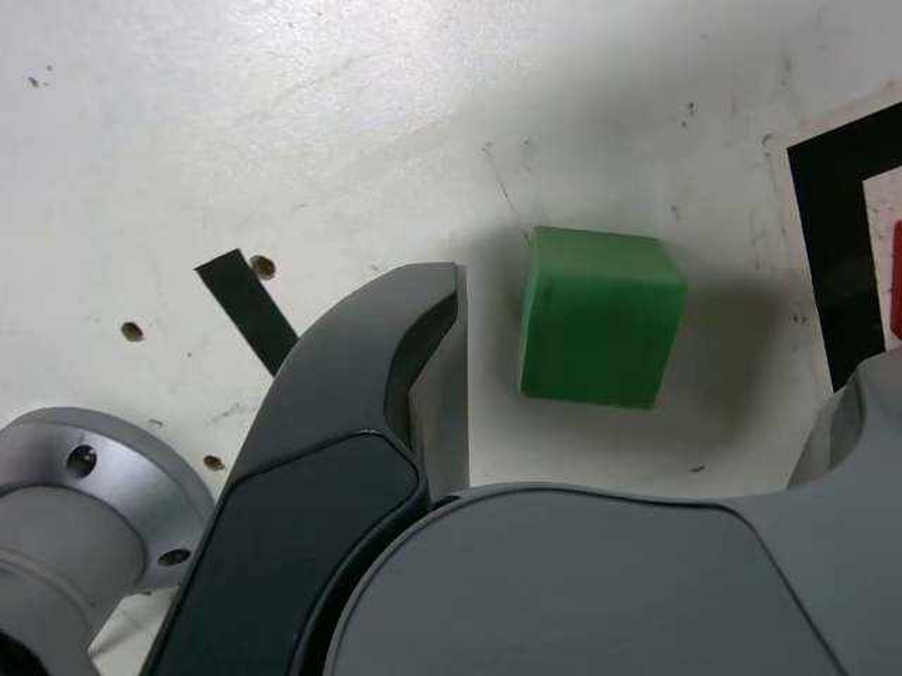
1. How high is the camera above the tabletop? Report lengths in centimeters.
Approximately 17.8 cm.
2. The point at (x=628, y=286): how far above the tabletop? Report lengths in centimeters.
Approximately 4.1 cm.
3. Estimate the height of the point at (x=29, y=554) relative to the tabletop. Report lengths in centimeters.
Approximately 5.3 cm.
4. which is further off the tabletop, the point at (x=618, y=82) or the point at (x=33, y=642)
The point at (x=33, y=642).
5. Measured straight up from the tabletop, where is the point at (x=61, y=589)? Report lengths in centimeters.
Approximately 5.7 cm.
